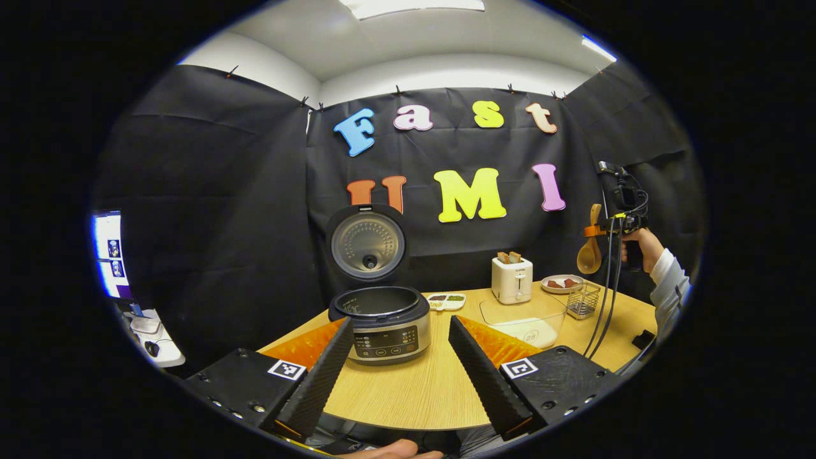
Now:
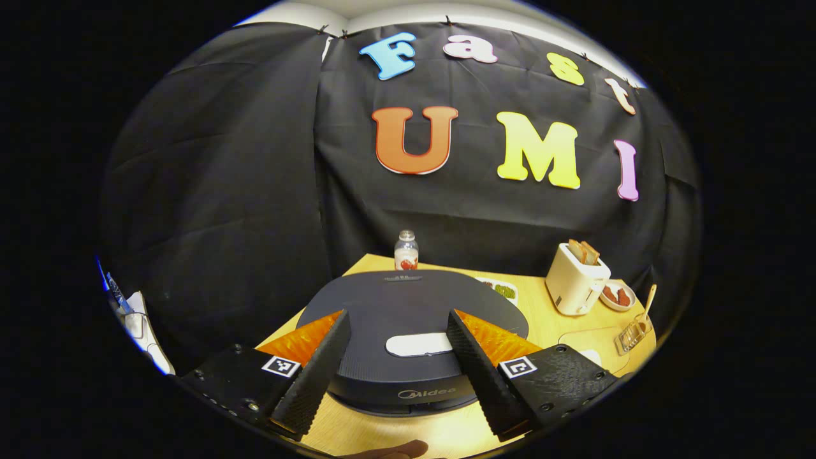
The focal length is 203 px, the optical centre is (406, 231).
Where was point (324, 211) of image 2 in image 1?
[315, 262]
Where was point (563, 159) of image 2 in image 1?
[488, 197]
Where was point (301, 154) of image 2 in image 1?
[296, 217]
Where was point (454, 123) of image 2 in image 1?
[404, 188]
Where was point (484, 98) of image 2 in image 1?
[424, 162]
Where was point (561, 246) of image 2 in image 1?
[493, 259]
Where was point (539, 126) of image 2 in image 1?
[466, 176]
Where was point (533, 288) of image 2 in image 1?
[482, 294]
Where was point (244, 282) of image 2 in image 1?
[254, 313]
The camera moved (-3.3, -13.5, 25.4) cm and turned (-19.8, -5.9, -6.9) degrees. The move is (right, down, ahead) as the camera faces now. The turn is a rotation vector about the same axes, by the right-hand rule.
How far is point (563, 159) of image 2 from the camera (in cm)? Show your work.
Match in image 1: (488, 197)
Lens distortion: too large to triangulate
Depth by eye ≈ 51.8 cm
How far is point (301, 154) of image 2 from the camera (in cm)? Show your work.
Match in image 1: (296, 217)
Lens distortion: too large to triangulate
Depth by eye ≈ 69.9 cm
